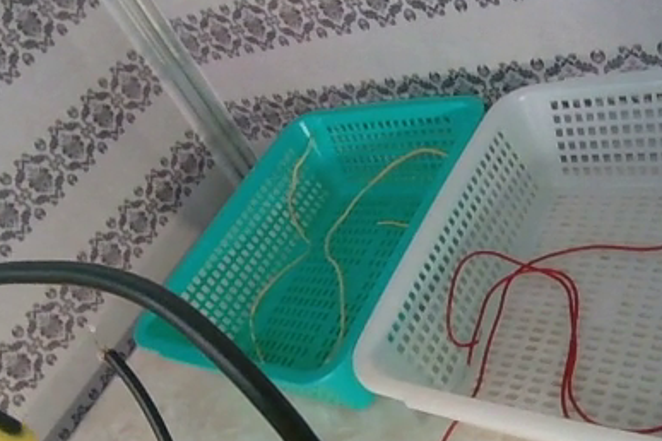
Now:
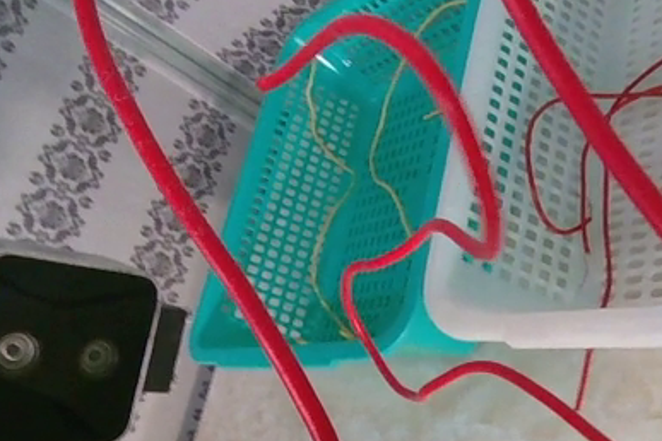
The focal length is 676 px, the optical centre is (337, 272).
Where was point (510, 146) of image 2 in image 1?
[442, 272]
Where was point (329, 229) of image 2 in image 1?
[276, 280]
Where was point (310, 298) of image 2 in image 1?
[241, 328]
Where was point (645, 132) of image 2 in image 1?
[532, 296]
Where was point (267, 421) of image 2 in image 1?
[168, 415]
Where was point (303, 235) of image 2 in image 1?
[253, 276]
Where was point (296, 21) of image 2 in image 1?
[303, 107]
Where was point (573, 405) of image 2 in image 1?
out of view
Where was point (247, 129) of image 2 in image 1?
[222, 170]
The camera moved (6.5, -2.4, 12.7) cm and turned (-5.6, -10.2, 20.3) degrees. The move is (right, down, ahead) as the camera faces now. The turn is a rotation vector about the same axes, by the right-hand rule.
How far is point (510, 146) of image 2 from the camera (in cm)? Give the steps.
In image 1: (442, 272)
Lens distortion: small
Without the rotation = (442, 272) rotated by (5.6, 10.2, -20.3) degrees = (550, 145)
Shift in x = 550 − 510 = 40 px
Pixels from centre = 550 − 337 = 213 px
Depth = (focal length × move right − pixels from centre × move ahead) ÷ shift = (676 × 6.5 − 213 × 12.7) ÷ 40 = (4394 − 2705.1) ÷ 40 = 1688.9 ÷ 40 = 42.2 cm
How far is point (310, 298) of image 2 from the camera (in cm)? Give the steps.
In image 1: (241, 328)
Lens distortion: small
Without the rotation = (241, 328) rotated by (5.6, 10.2, -20.3) degrees = (373, 271)
Shift in x = 373 − 310 = 63 px
Pixels from centre = 373 − 337 = 36 px
Depth = (focal length × move right − pixels from centre × move ahead) ÷ shift = (676 × 6.5 − 36 × 12.7) ÷ 63 = (4394 − 457.2) ÷ 63 = 3936.8 ÷ 63 = 62.5 cm
